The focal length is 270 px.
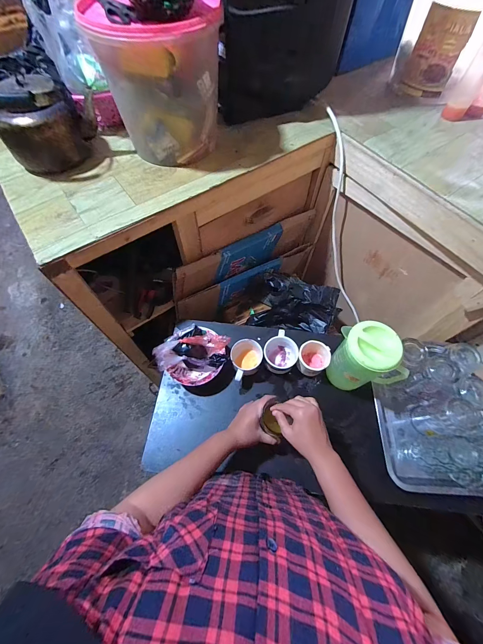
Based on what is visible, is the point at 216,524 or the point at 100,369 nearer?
the point at 216,524

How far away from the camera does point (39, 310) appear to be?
170.9 centimetres

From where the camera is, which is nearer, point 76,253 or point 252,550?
point 252,550

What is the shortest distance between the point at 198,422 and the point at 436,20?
1.15 meters

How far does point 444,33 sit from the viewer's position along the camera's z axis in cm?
67.8

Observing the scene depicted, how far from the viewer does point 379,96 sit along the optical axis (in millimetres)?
822

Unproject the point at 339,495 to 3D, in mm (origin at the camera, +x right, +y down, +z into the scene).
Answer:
(156, 275, 432)

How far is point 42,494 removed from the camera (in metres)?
1.32

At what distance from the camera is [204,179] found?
2.051 ft

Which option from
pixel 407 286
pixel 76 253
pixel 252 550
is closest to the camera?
pixel 252 550

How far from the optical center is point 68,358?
5.231ft

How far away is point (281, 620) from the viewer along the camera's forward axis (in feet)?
0.64

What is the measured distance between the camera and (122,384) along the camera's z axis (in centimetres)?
150.1

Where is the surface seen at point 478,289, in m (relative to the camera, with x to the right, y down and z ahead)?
(0.564, -0.078, 0.650)

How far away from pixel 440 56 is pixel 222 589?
3.791 ft

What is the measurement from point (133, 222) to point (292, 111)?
57.7 centimetres

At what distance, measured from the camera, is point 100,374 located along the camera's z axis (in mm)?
1523

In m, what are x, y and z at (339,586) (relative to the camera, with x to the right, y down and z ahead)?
(0.082, 0.222, 0.229)

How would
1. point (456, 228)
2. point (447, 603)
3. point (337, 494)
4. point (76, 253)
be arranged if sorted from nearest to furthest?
point (337, 494), point (76, 253), point (456, 228), point (447, 603)

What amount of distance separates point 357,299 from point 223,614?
95.3 cm

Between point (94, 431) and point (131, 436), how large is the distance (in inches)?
7.84

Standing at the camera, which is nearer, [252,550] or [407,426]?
[252,550]

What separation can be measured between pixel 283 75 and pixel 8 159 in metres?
0.70
